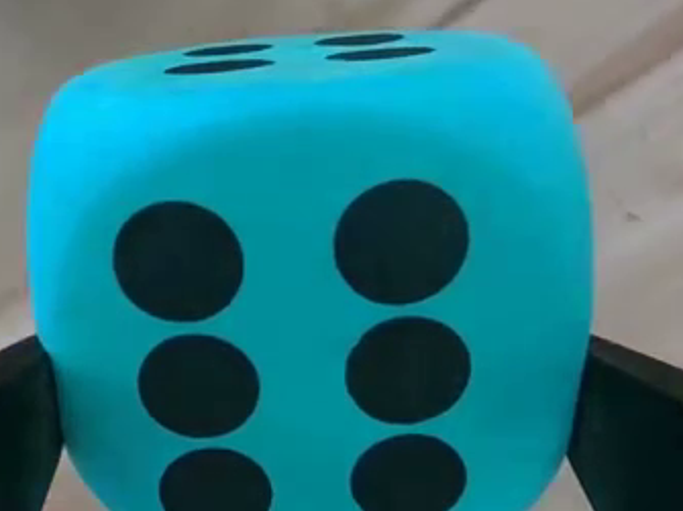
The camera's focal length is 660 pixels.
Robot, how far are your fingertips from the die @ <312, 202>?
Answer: Around 3.5 centimeters
